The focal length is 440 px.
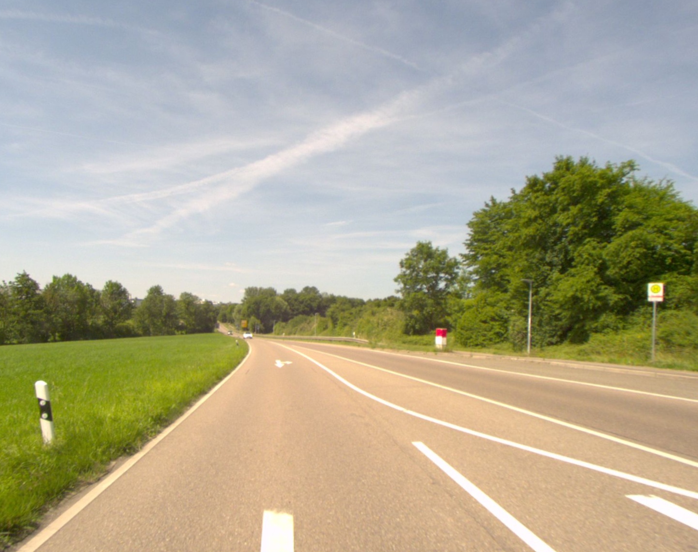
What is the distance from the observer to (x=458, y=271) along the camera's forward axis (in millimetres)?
42912

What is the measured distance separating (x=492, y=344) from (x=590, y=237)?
29.2 feet

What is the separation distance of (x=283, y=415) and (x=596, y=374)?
12170 mm

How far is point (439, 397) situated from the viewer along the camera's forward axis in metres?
10.5

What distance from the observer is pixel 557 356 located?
906 inches

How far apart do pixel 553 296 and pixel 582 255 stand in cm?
272

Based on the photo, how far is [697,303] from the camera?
2187 centimetres

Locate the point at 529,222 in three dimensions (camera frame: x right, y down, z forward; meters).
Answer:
(10.20, -2.88, 27.94)

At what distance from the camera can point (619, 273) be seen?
2396cm

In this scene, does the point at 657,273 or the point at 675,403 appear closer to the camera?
the point at 675,403

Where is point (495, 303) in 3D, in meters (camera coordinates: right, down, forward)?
(9.51, 2.02, 31.17)

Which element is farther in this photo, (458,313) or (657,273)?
(458,313)

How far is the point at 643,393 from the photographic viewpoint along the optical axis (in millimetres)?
11445

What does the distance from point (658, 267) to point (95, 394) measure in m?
25.4

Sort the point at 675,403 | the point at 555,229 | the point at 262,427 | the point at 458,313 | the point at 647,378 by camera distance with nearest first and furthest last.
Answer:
the point at 262,427
the point at 675,403
the point at 647,378
the point at 555,229
the point at 458,313

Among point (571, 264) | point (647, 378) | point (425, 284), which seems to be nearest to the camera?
point (647, 378)

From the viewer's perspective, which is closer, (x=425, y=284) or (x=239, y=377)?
(x=239, y=377)

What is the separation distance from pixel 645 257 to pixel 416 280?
21.5m

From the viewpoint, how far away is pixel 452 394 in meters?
10.8

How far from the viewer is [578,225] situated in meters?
24.9

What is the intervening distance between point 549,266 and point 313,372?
54.0 ft

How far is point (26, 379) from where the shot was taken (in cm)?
1312

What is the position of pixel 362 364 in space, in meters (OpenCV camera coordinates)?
(0.48, 4.18, 20.36)
